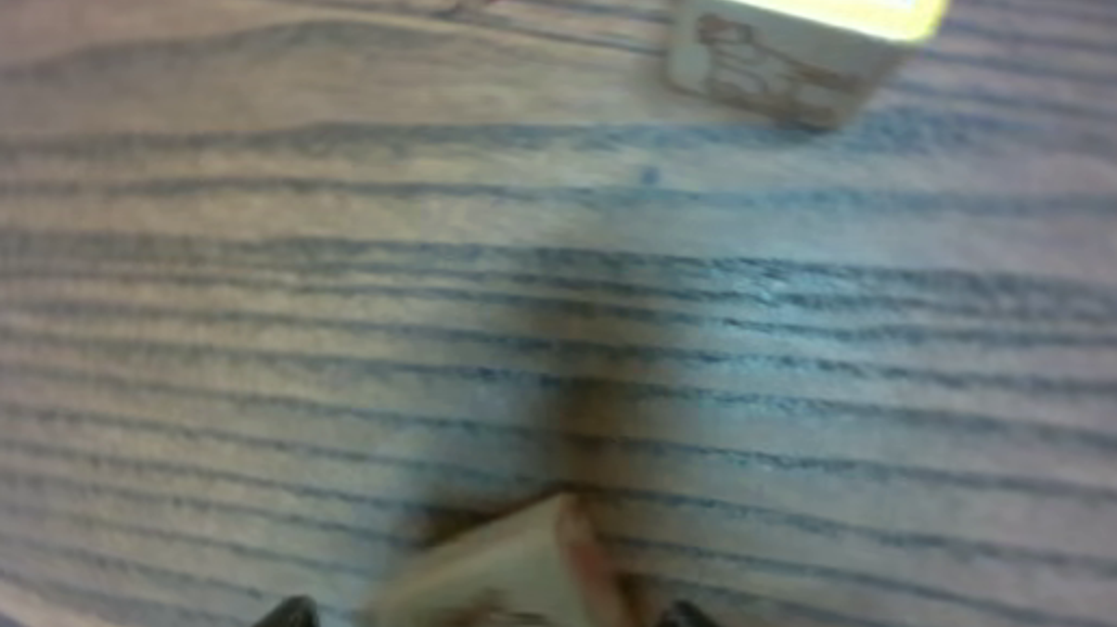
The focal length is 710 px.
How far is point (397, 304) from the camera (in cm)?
12.5
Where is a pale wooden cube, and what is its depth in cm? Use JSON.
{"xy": [786, 53], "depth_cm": 9.4}
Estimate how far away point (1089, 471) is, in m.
0.105
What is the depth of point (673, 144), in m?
0.117
